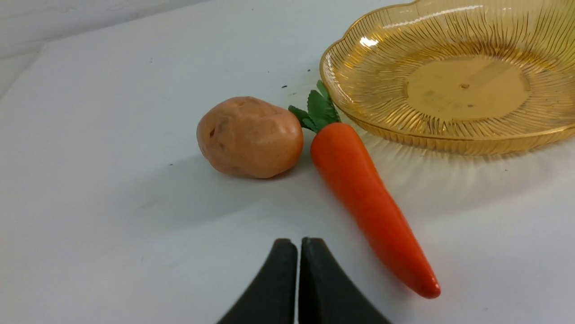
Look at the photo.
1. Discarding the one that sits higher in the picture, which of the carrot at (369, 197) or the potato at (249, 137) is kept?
the carrot
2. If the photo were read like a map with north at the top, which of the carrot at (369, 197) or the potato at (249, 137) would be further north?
the potato
